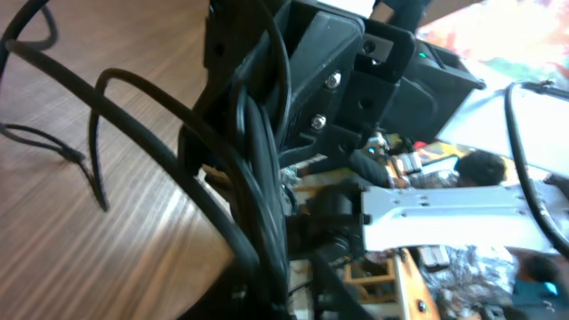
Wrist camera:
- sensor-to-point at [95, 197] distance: 9 inches.
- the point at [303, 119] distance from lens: 5 inches.
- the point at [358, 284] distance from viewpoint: 90 inches.
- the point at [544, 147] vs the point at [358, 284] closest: The point at [544, 147].
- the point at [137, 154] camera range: 11 inches.
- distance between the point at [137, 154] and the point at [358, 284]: 93 inches.
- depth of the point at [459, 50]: 79 inches.
